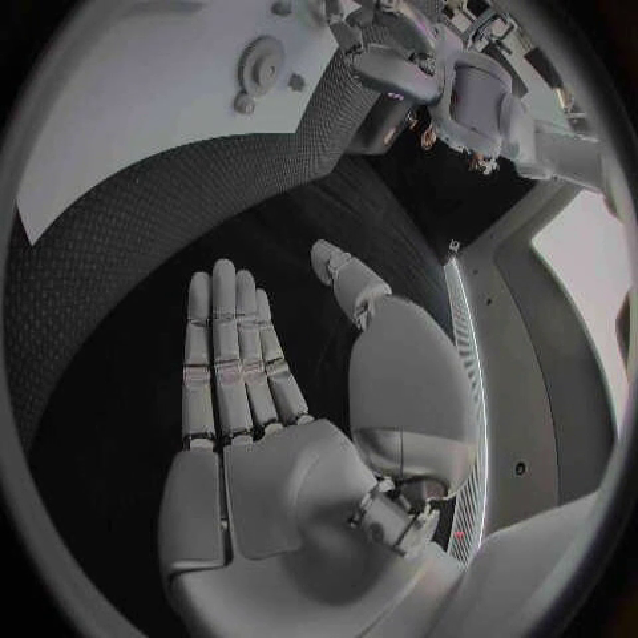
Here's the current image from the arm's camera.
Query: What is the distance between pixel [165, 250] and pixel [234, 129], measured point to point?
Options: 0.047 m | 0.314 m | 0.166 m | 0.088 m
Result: 0.166 m
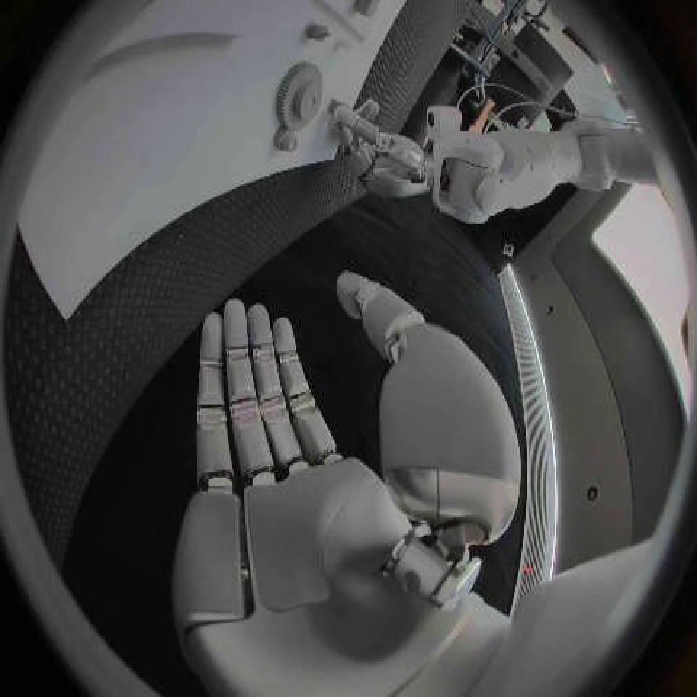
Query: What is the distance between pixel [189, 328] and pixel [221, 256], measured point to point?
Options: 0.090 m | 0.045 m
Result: 0.090 m
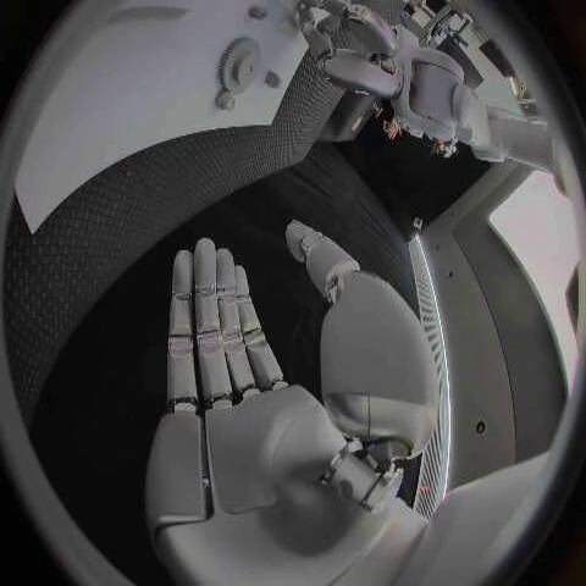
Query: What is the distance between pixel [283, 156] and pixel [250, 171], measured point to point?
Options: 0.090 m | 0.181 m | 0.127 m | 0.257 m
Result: 0.181 m
